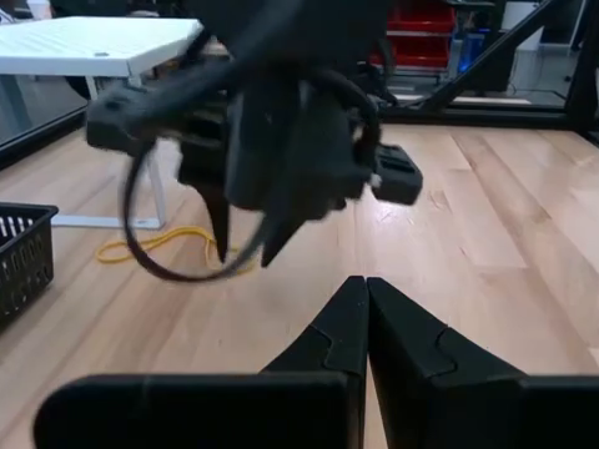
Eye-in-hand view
Input: Give me the depth of pixel (50, 288). (in centimeters)
Output: The camera is 29.1 cm from pixel (50, 288).
Input: Which of these is closer to the viewer: pixel (497, 162) or pixel (570, 332)?
Output: Pixel (570, 332), by the look of it.
Input: Does pixel (497, 301) or pixel (342, 334) sit farther from the camera?
Output: Pixel (497, 301), I'd say.
